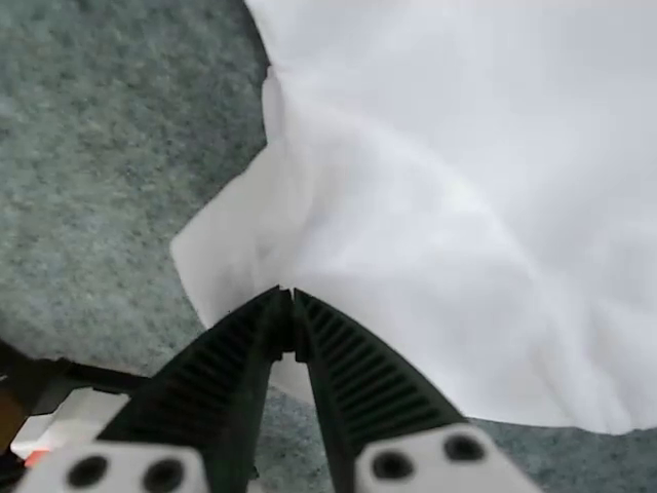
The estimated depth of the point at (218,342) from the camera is 0.108 m.
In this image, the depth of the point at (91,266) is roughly 0.146 m.
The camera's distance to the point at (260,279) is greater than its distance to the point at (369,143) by 0.028 m.
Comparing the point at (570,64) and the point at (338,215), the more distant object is the point at (338,215).
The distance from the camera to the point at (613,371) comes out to 0.140 m.
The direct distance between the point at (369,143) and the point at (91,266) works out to 0.095 m.
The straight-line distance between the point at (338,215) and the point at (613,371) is 0.096 m.
